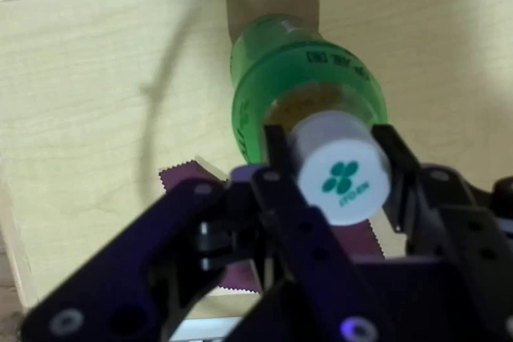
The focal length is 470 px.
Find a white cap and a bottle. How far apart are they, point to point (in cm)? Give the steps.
White cap: pixel (338, 156), depth ~ 14.2 cm
Bottle: pixel (307, 89), depth ~ 17.7 cm
Difference in the image plane ~ 2.3 cm
Depth difference = 17.7 - 14.2 = 3.5 cm
Straight-line distance = sqrt(difference in the image plane**2 + depth difference**2) = sqrt(2.3**2 + 3.5**2) = 4.2 cm
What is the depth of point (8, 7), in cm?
36.5
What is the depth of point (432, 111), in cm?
36.0
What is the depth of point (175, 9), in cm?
35.4
